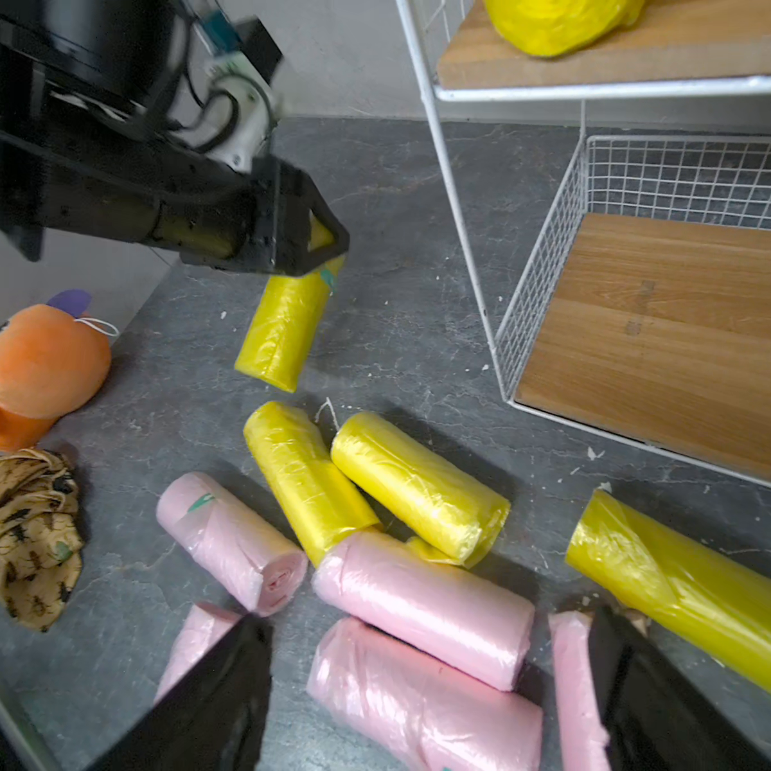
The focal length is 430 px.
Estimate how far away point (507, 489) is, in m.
0.33
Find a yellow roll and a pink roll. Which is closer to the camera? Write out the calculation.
Yellow roll: pixel (741, 617), depth ≈ 22.0 cm
Pink roll: pixel (463, 619), depth ≈ 25.5 cm
Compare the depths: 22.0 < 25.5
Closer to the camera: yellow roll
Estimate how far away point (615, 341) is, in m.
0.34
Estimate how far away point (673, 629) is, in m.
0.24
